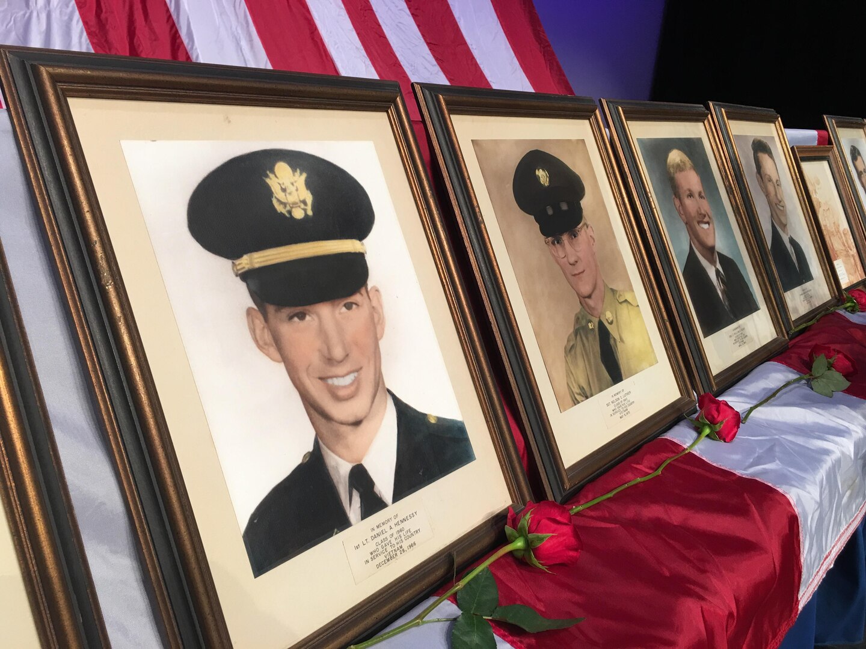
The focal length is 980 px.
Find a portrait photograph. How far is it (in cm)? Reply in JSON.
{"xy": [299, 332], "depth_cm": 88.4}
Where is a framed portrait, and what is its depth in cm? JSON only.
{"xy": [560, 274], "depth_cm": 118.1}
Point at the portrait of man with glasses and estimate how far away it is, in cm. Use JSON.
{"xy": [574, 255], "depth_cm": 121.3}
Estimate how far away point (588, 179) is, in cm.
129.6
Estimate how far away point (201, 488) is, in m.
0.79
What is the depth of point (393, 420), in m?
0.93
